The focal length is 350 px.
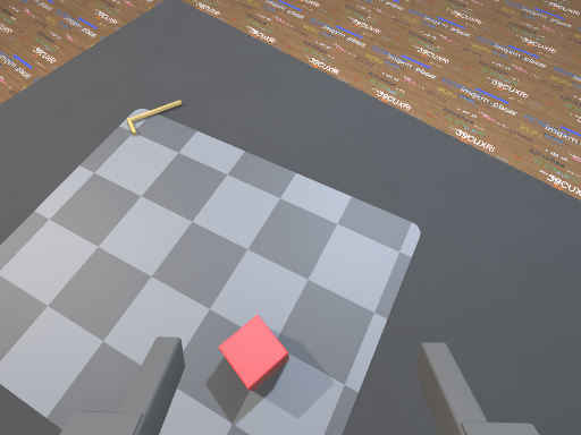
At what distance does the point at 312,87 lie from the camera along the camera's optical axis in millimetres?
380

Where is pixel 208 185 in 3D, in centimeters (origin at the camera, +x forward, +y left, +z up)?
(32.1, 7.5, 2.9)

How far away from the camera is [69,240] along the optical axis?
29.6 cm

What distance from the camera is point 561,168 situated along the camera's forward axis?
42.17 inches

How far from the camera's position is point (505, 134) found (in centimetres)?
113.6

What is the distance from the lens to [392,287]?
0.900 ft

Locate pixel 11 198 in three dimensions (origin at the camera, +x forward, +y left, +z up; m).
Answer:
(0.317, 0.249, 0.017)

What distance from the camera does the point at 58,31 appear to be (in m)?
1.409

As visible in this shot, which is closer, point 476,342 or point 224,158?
point 476,342

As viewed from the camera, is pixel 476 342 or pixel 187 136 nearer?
pixel 476 342

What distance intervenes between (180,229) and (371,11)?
149.6cm

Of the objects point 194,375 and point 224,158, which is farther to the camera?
point 224,158

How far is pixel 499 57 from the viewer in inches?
51.70

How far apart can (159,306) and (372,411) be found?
0.169 m

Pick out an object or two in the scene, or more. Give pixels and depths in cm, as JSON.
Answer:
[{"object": "hex key", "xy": [149, 114], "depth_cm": 35.9}, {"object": "block", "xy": [254, 352], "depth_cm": 22.2}]

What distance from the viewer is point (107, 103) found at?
37.2 centimetres

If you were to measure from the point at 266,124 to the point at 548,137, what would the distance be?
1.157 meters

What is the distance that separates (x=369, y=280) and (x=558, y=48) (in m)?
1.579
